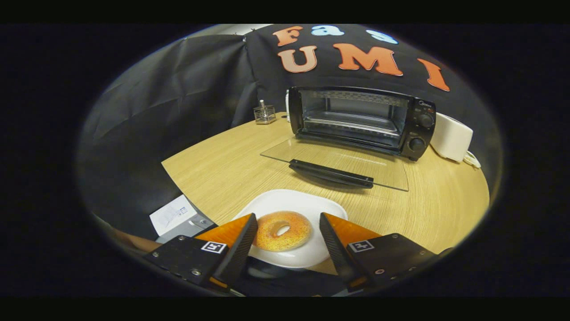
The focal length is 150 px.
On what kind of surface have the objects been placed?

The objects have been placed on a table with a light wood-grain top.

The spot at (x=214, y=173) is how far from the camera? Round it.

0.34 m

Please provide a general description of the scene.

A gripper with two orange and black fingers is positioned near a ring-shaped, golden-brown item resembling a bagel or doughnut on a white plate. Beyond it, a black toaster oven stands on a light wooden table with its glass door lowered. Dark fabric hangs in the background, bearing colourful letters that include the word "UMI".

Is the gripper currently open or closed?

The gripper is open, with a clear gap between its two fingers.

